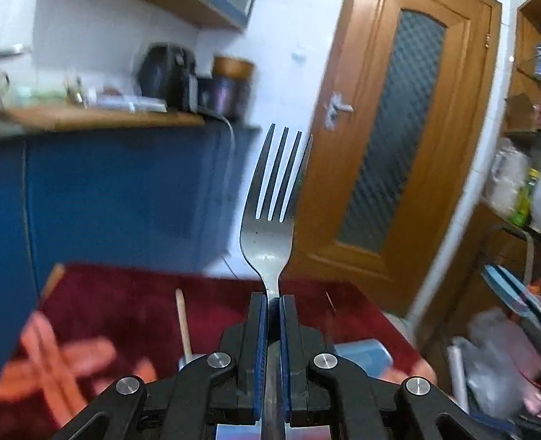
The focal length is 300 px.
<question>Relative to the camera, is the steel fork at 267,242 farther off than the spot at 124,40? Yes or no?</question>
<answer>no</answer>
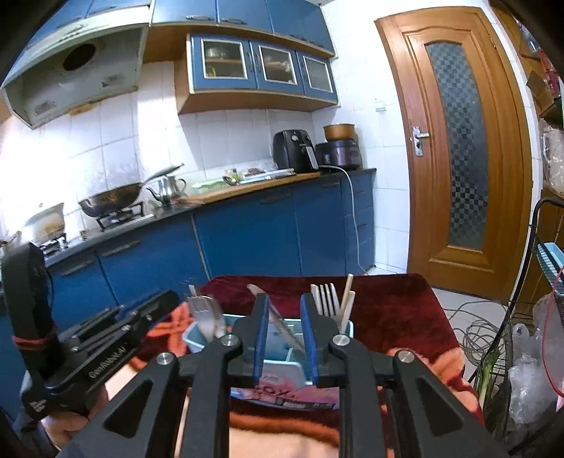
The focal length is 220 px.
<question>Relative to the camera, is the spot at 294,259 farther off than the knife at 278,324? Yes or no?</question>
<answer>yes</answer>
